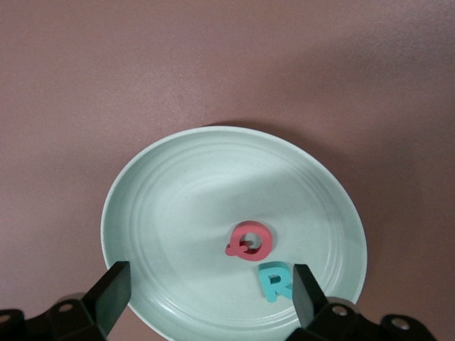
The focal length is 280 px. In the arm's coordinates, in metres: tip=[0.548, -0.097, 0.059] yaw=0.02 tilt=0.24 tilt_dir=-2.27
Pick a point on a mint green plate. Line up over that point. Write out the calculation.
Mint green plate: at (178, 205)
Going straight down, the gripper lands at: (229, 230)
Error right in the image ≈ -0.042 m
Error up in the image ≈ 0.019 m
Image right, in the arm's axes = (cos(yaw), sin(yaw)) = (cos(0.02), sin(0.02)) = (1.000, 0.020)
Image up, in the arm's axes = (-sin(yaw), cos(yaw)) = (-0.020, 1.000)
Move = error right × image right + error up × image up = -0.042 × (1.000, 0.020) + 0.019 × (-0.020, 1.000) = (-0.042, 0.018) m
New position = tip + move = (0.548, -0.097) + (-0.042, 0.018) = (0.506, -0.079) m
Length of the move = √((-0.042)² + 0.018²) = 0.046 m
Lined up already (within 0.02 m)? 0.046 ≥ 0.02, so no
